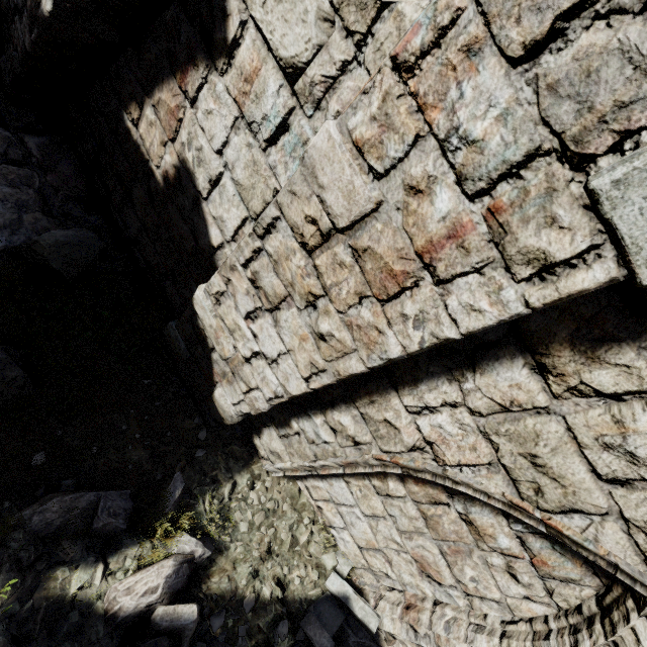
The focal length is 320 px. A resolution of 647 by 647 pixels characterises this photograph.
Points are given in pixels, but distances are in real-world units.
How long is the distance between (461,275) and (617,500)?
152 cm

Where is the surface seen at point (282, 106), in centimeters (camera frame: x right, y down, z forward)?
(-28, -150, 224)

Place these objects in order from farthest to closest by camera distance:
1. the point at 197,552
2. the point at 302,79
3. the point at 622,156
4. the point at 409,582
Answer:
the point at 409,582 > the point at 197,552 > the point at 302,79 > the point at 622,156

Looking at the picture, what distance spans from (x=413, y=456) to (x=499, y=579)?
1.41m

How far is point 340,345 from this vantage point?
2.19m

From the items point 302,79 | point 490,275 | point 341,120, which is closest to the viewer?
point 490,275

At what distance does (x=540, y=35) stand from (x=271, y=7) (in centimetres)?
172

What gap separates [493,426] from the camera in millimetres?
2055

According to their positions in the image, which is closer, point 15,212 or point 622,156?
point 622,156

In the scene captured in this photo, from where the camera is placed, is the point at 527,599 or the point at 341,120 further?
the point at 527,599

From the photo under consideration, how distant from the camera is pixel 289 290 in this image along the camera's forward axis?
2.32 m

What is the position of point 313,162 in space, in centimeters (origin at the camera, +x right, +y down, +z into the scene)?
(-5, -90, 181)

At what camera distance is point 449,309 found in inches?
63.9

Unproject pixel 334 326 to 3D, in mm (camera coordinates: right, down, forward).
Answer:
(71, 17, 2160)

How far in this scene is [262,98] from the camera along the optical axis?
7.62 feet

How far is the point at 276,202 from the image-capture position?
2.11 meters

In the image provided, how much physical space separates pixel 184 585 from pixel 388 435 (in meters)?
2.51

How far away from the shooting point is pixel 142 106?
3273mm

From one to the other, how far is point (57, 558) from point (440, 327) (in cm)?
359

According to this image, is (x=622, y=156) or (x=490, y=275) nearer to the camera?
(x=622, y=156)

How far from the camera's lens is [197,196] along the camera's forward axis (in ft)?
10.5

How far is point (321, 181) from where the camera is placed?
5.96 feet

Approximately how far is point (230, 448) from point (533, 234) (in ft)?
13.2
